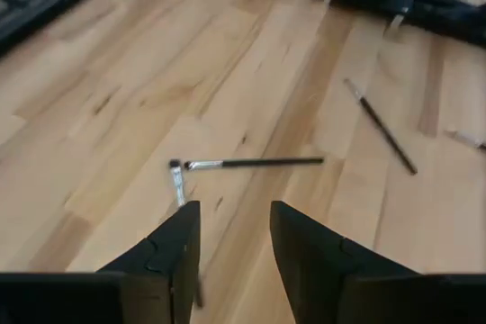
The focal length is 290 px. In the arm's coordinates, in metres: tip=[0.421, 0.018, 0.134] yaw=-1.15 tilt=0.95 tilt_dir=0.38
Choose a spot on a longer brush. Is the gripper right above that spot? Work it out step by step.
Longer brush: pixel (253, 162)
Going straight down, the gripper lands at: (214, 291)
Error right in the image ≈ 0.039 m
Error up in the image ≈ 0.119 m
Image right, in the arm's axes = (cos(yaw), sin(yaw)) = (cos(-1.15), sin(-1.15)) = (0.408, -0.913)
Image up, in the arm's axes = (-sin(yaw), cos(yaw)) = (0.913, 0.408)
Move = error right × image right + error up × image up = 0.039 × (0.408, -0.913) + 0.119 × (0.913, 0.408) = (0.125, 0.013) m
Goal = tip + move = (0.421, 0.018) + (0.125, 0.013) = (0.546, 0.031) m
Length of the move = √(0.125² + 0.013²) = 0.126 m
Lined up (within 0.02 m)? 0.126 ≥ 0.02, so no
